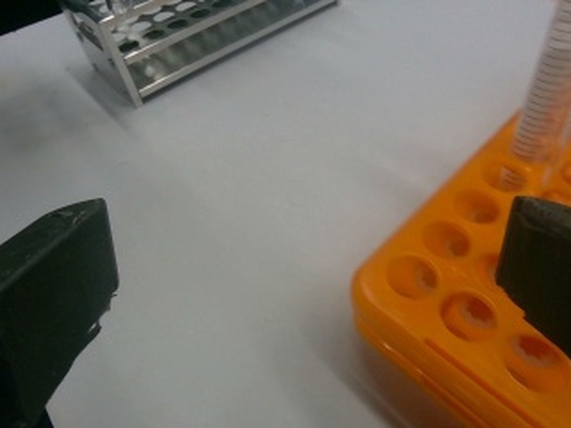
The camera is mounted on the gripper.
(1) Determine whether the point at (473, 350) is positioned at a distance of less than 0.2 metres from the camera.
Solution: yes
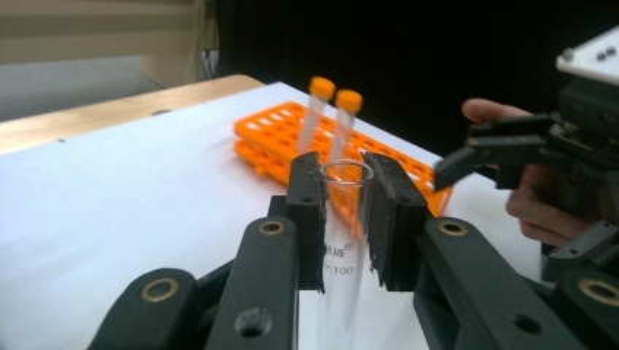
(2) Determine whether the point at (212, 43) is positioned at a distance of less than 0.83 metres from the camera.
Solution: no
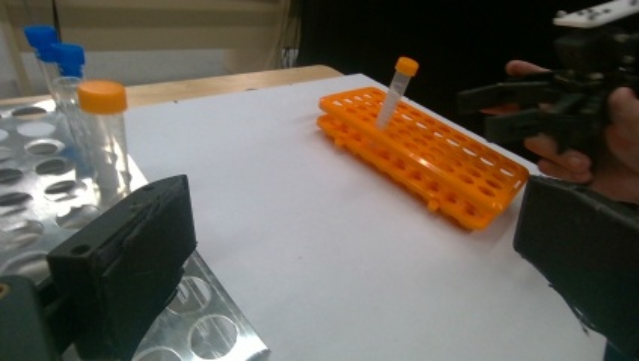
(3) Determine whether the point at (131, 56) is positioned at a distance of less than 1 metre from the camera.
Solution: no
